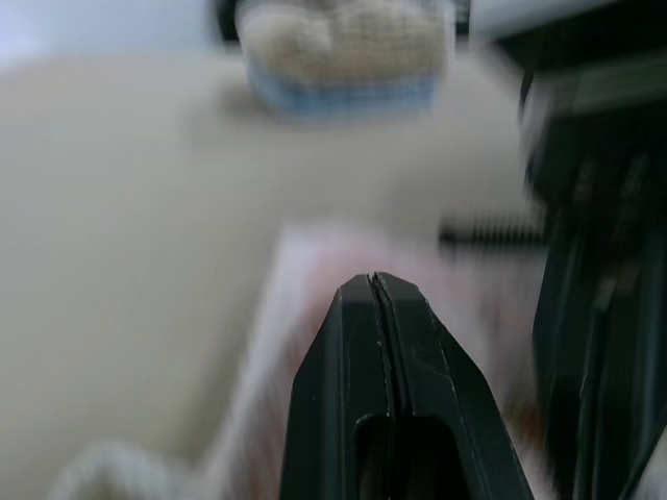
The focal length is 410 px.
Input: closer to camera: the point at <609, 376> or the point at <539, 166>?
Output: point at <609, 376>
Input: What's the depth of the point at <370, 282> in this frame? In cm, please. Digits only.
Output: 8.8
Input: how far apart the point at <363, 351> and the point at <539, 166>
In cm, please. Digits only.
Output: 7.7
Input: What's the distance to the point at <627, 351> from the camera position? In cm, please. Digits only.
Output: 8.4
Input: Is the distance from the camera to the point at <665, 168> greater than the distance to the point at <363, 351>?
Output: Yes
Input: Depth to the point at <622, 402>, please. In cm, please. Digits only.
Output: 8.1
